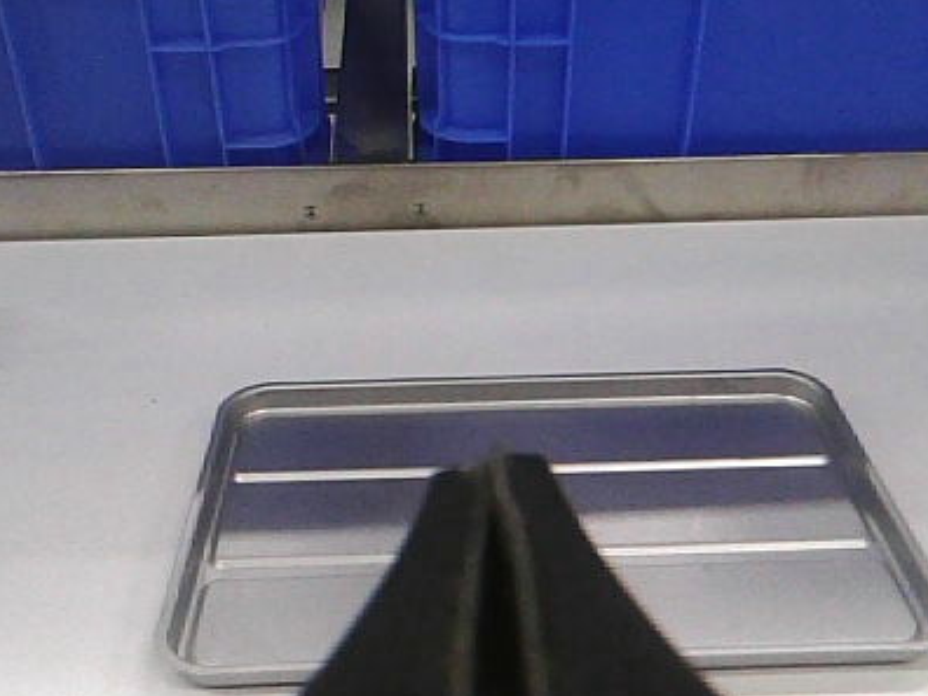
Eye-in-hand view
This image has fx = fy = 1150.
How far from the tips of my gripper is the tray at (729, 495) (inches)? -> 12.2 inches.
